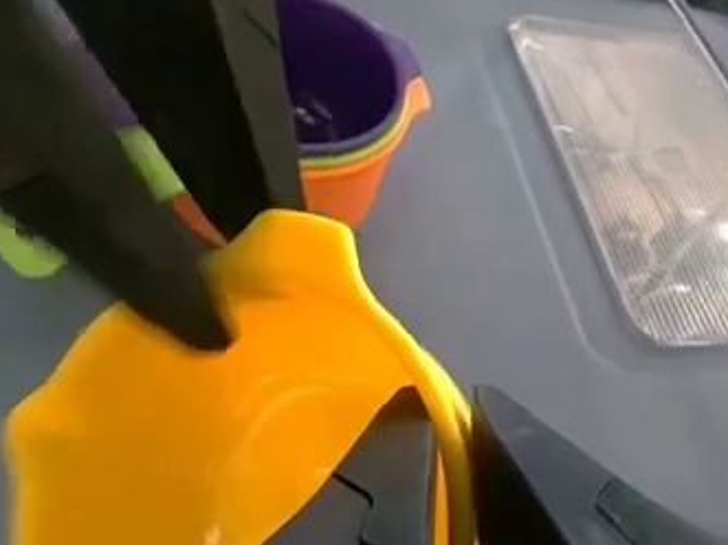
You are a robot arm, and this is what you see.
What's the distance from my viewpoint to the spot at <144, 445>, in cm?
Maybe 13.1 cm.
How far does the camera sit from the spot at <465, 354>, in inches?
Its depth is about 10.2 in.
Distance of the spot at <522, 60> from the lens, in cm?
37.2 cm from the camera.
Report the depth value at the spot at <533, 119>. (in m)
Approximately 0.349 m.
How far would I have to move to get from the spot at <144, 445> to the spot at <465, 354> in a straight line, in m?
The distance is about 0.148 m.
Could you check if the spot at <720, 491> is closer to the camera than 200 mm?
No
